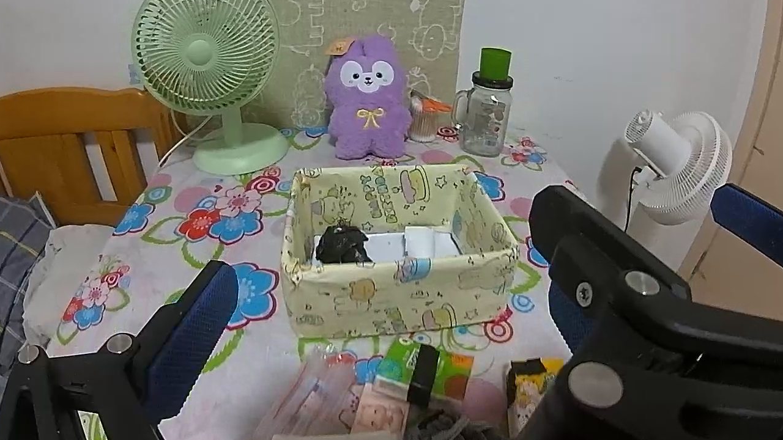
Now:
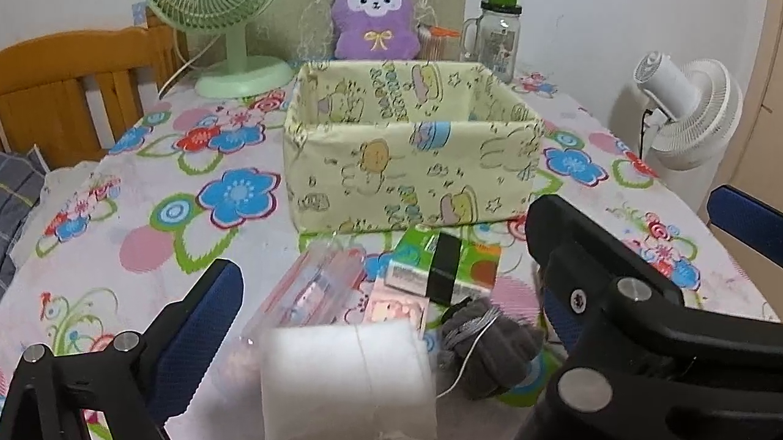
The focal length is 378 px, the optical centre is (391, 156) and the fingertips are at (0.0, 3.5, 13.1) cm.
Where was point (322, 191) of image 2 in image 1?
[317, 313]
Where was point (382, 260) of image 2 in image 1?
[371, 364]
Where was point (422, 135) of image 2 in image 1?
[404, 272]
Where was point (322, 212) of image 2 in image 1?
[318, 326]
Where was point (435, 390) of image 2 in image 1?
out of view
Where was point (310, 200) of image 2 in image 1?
[306, 318]
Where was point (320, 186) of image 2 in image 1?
[315, 310]
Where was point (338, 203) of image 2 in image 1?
[331, 321]
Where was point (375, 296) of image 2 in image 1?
[364, 401]
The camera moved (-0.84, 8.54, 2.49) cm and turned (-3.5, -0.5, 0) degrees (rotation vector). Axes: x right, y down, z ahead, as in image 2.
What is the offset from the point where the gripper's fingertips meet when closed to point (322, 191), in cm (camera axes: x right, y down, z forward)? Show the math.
In image 1: (317, 313)
Lens distortion: too large to triangulate
Estimated depth ≈ 26.8 cm
Right of the camera = (x − centre x) × depth ÷ focal length = (322 − 391) × 26.8 ÷ 378 = -4.9 cm
Down from the camera = (y − centre y) × depth ÷ focal length = (191 − 156) × 26.8 ÷ 378 = 2.5 cm
From the fingertips = (right, down, depth) − fingertips = (-4.9, 2.5, 26.8) − (0.0, 3.5, 13.1) = (-4.9, -1.0, 13.7) cm
Between the fingers? no
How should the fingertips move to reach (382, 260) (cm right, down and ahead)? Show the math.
In image 1: (371, 364)
Lens distortion: too large to triangulate
Estimated depth ≈ 27.9 cm
Right of the camera ≈ -0.7 cm
Down from the camera ≈ 7.9 cm
From the fingertips = (right, down, depth) − fingertips = (-0.7, 7.9, 27.9) − (0.0, 3.5, 13.1) = (-0.7, 4.4, 14.8) cm
Between the fingers? no
